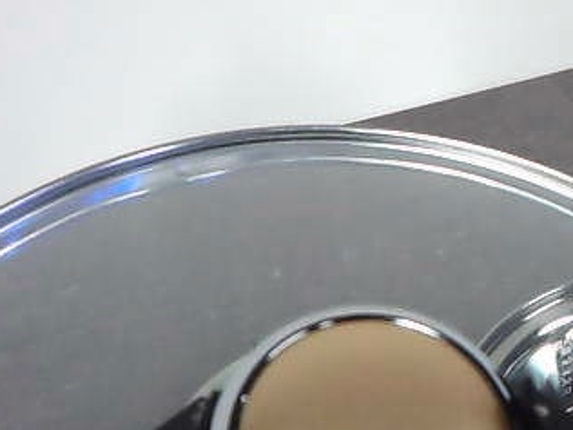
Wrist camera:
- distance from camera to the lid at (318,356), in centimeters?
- The lid at (318,356) sits about 10.9 centimeters away.
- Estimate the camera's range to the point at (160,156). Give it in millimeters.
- The point at (160,156) sits about 191 millimeters away.
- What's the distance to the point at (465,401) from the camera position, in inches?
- Roughly 4.1 inches.
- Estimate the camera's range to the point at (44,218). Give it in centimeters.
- I'd say 18.6 centimeters.
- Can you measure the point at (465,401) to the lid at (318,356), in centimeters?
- My estimate is 2.0 centimeters.
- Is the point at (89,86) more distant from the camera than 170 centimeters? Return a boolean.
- False
